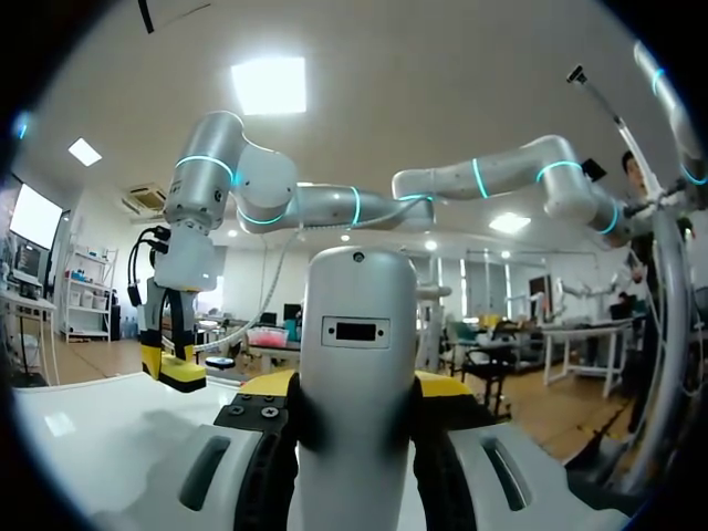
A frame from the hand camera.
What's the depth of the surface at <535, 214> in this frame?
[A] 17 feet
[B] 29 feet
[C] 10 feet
C
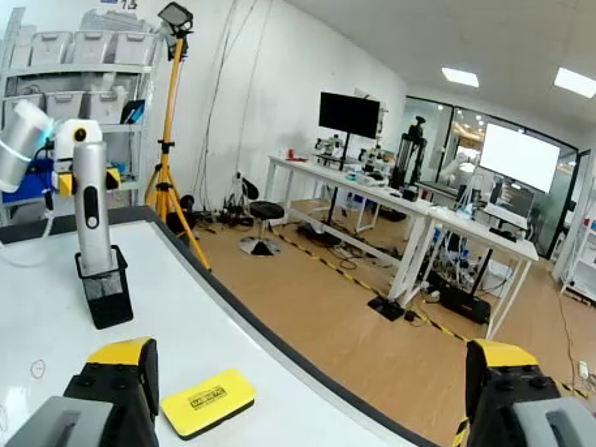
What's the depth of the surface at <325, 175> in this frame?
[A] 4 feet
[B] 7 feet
B
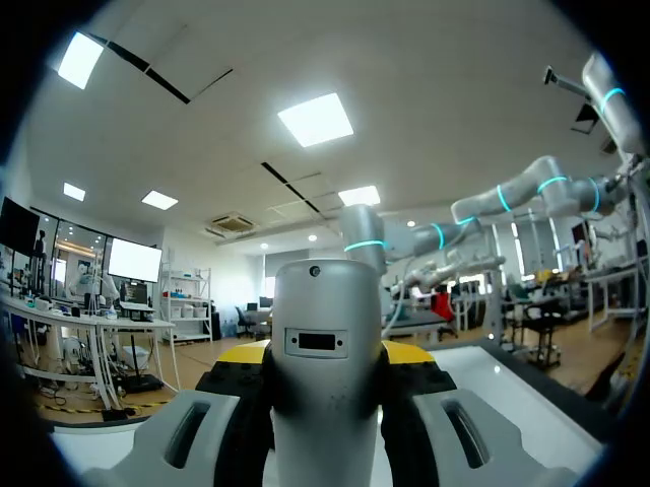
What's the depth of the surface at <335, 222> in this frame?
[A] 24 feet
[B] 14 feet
B
